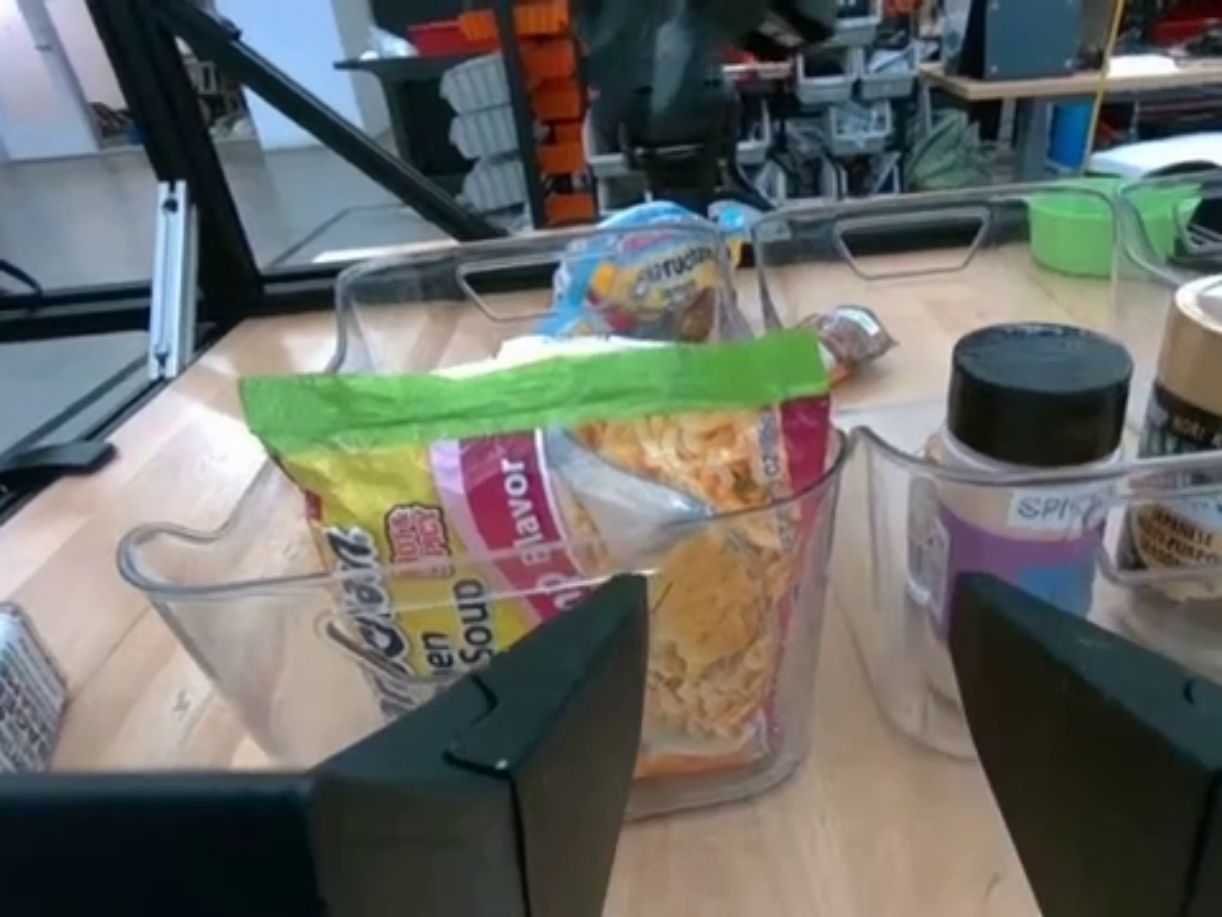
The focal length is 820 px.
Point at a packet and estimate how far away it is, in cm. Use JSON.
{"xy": [512, 482], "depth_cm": 16.1}
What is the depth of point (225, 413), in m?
0.50
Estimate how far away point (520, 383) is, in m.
0.17
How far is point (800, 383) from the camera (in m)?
0.17
